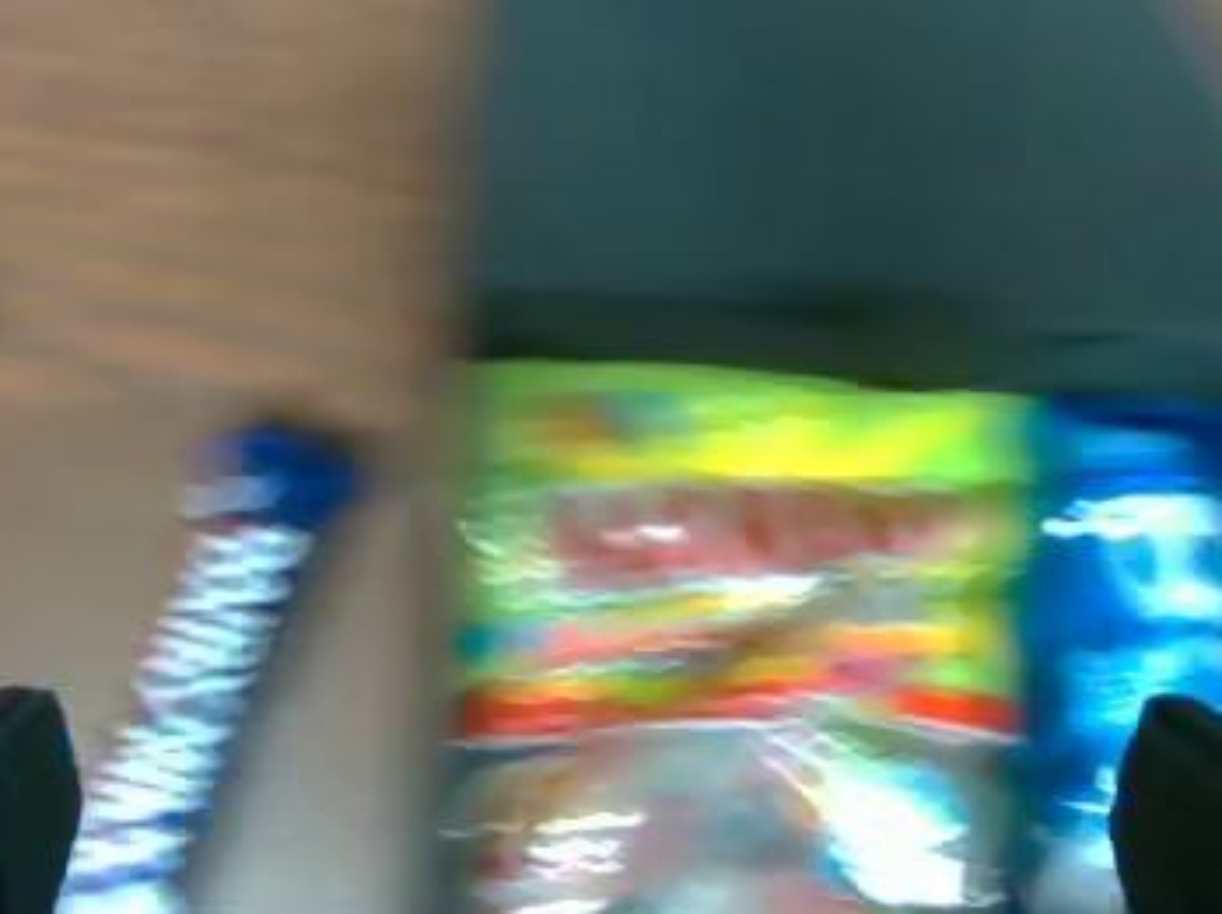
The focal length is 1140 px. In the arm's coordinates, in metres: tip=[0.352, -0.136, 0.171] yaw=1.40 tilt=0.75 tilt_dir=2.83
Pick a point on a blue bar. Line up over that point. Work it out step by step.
Blue bar: at (187, 684)
Spot straight below the gripper: (486, 707)
Offset right in the image ~ -0.063 m
Offset up in the image ~ 0.004 m
Image right, in the arm's axes = (cos(yaw), sin(yaw)) = (cos(1.40), sin(1.40)) = (0.170, 0.985)
Image up, in the arm's axes = (-sin(yaw), cos(yaw)) = (-0.985, 0.170)
Move = offset right * image right + offset up * image up = -0.063 * (0.170, 0.985) + 0.004 * (-0.985, 0.170) = (-0.015, -0.061) m
New position = tip + move = (0.352, -0.136) + (-0.015, -0.061) = (0.337, -0.197) m
Distance to move = sqrt((-0.015)**2 + (-0.061)**2) = 0.063 m
Already lined up (within 0.02 m)? 0.063 >= 0.02, so no
